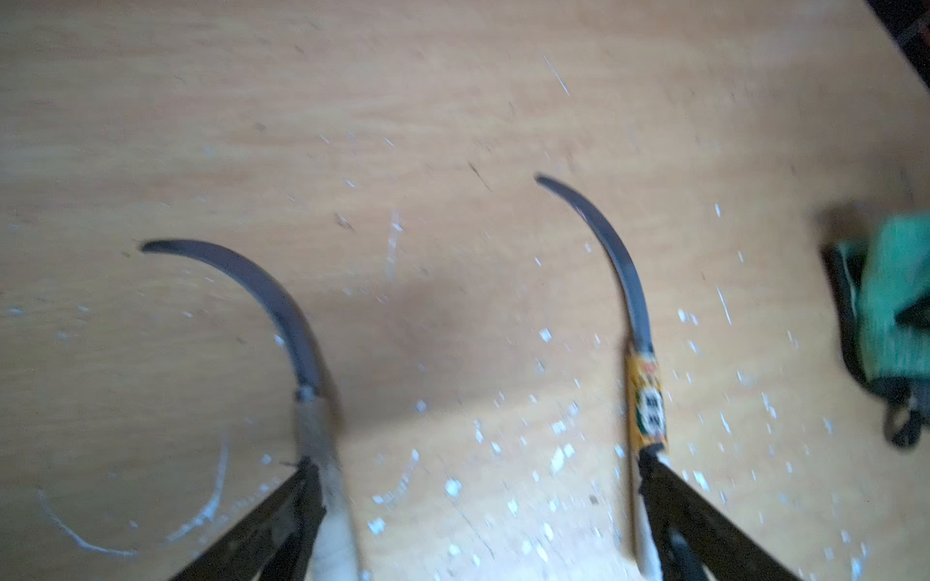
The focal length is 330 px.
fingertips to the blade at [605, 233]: 0.113 m to the right, 0.005 m up, 0.213 m forward.
